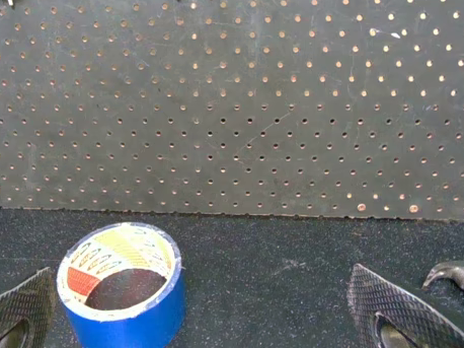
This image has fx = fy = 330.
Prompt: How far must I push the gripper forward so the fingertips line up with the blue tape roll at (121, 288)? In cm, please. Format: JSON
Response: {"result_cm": 12.4}

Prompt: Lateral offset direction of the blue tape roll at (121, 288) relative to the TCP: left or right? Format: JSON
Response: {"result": "left"}

